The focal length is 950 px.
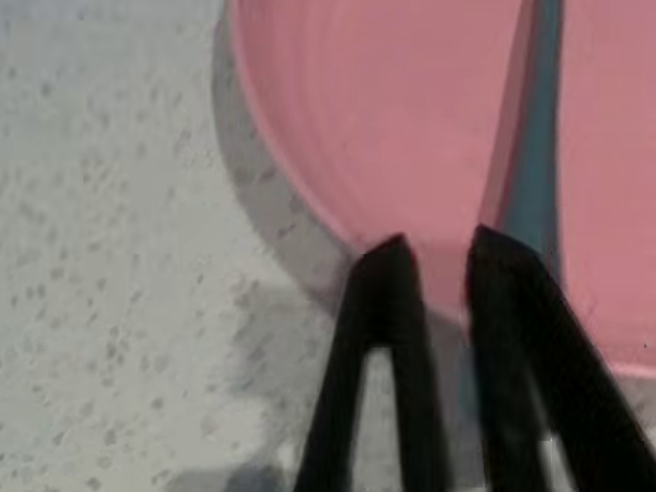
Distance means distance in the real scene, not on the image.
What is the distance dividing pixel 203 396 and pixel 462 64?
0.106 metres

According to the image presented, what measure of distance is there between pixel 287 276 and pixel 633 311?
79 millimetres

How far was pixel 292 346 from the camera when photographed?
215 millimetres

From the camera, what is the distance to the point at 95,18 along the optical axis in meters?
0.261

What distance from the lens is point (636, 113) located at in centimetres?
23.6

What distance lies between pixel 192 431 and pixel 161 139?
0.251 feet

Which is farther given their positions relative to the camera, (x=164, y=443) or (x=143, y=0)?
(x=143, y=0)

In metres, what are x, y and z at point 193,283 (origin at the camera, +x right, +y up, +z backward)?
(-0.032, -0.009, -0.223)

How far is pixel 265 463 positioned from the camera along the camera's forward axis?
0.667 ft

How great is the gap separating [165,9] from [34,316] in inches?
3.64

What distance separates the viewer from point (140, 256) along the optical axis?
0.227 m

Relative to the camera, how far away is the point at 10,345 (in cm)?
21.7

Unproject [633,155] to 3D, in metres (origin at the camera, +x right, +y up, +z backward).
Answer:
(0.074, 0.022, -0.231)

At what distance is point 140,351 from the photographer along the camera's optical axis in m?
0.216

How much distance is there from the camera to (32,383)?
213 millimetres

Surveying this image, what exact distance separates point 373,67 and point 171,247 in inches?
2.68

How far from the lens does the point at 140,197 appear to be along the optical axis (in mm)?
234

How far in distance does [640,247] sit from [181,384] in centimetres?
11.0

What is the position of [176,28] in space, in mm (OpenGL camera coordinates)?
(-40, 57, -258)
